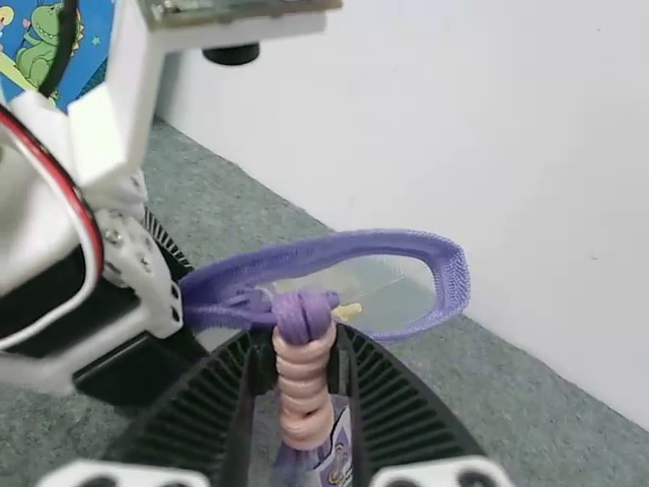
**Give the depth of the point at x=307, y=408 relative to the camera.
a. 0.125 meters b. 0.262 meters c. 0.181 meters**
a

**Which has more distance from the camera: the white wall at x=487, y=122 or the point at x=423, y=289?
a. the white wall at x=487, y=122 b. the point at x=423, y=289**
b

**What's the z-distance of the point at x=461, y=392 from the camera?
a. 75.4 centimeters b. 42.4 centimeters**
b

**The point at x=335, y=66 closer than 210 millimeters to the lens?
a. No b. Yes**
a

